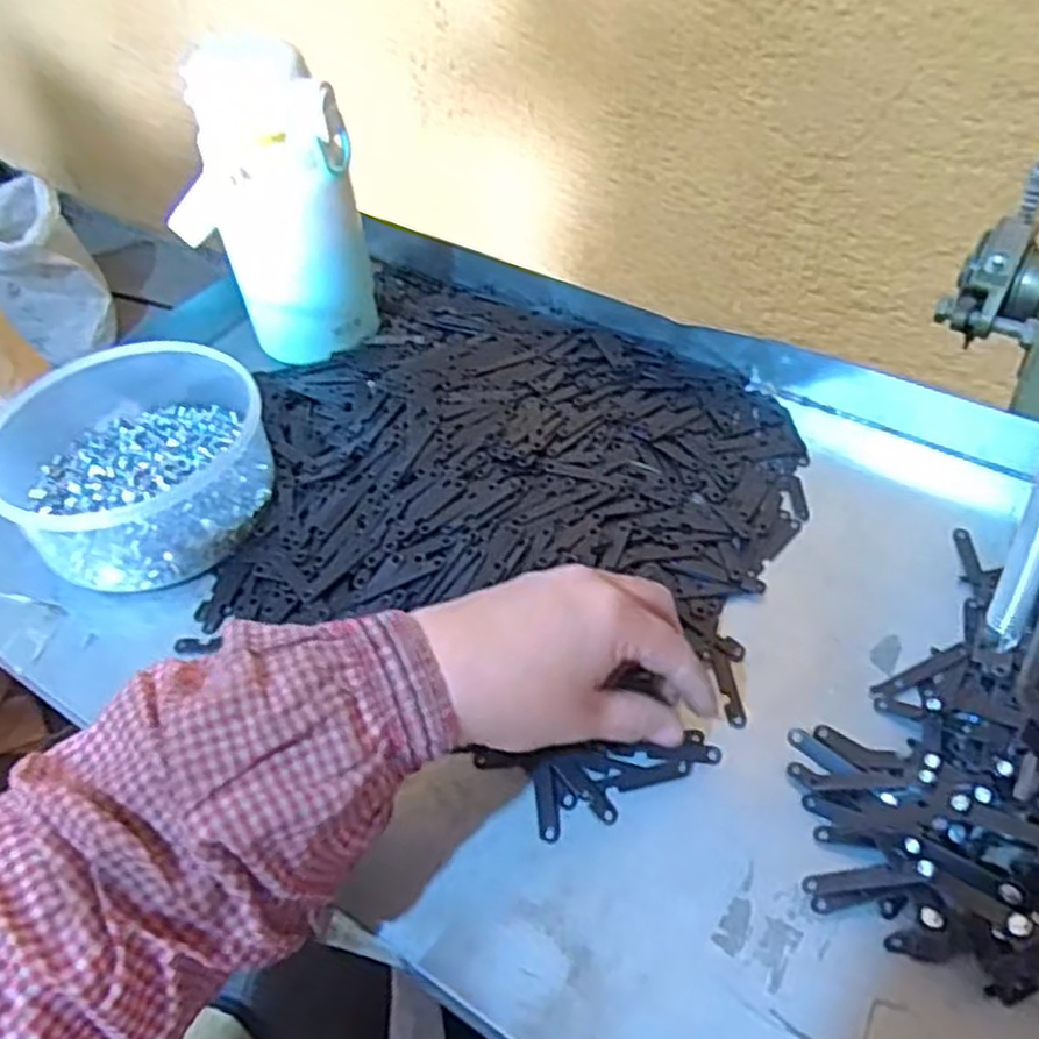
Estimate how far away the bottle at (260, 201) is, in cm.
56.5
